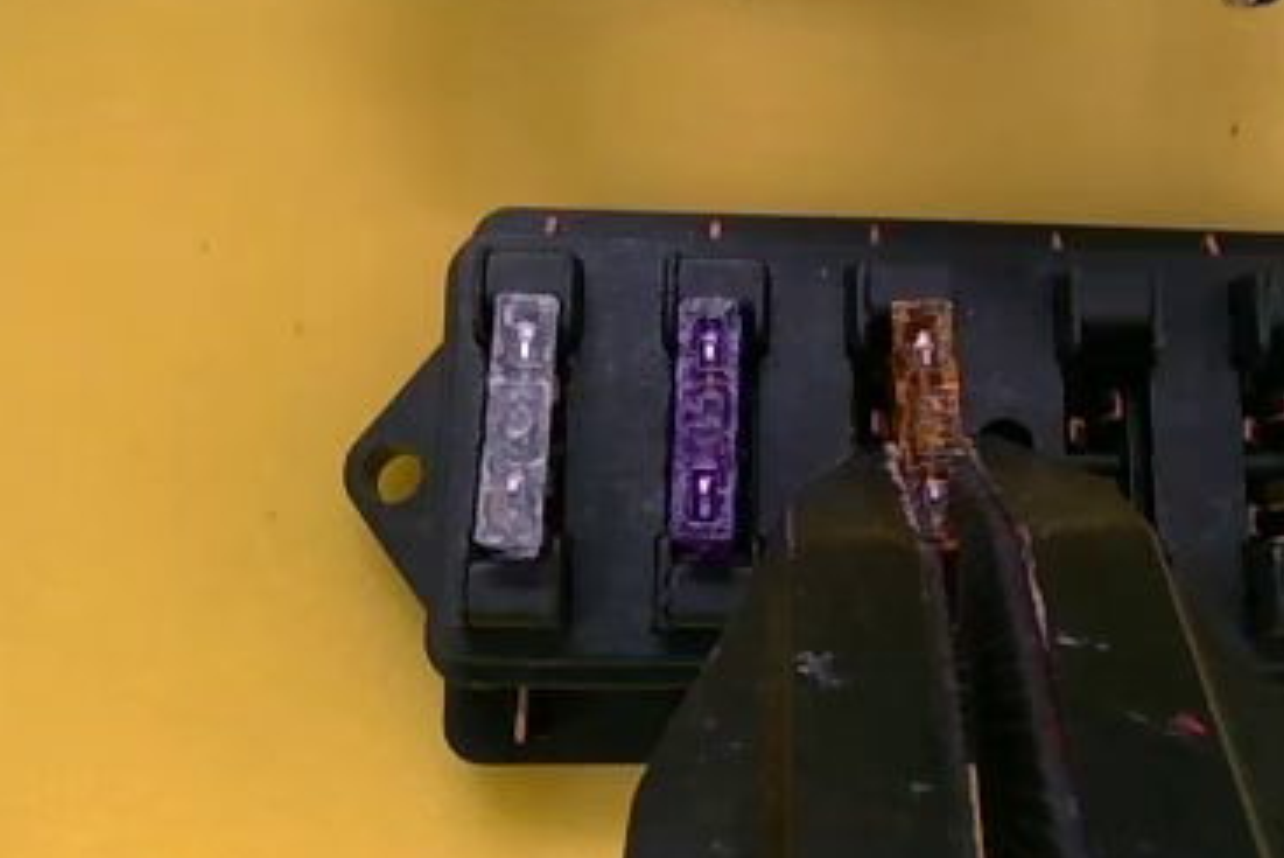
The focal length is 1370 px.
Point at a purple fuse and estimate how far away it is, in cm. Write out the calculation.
Pixel: (711, 327)
Edges: (703, 555), (710, 300)
Apparent size = sqrt((710 - 703)^2 + (555 - 300)^2) = 255 px
Real size: about 2.0 cm
Distance from the camera = focal length * real size / apparent size = 1370 * 2.0 / 255 = 10.7 cm
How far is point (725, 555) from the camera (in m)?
0.10
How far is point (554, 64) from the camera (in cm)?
13.9
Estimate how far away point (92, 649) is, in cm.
12.0
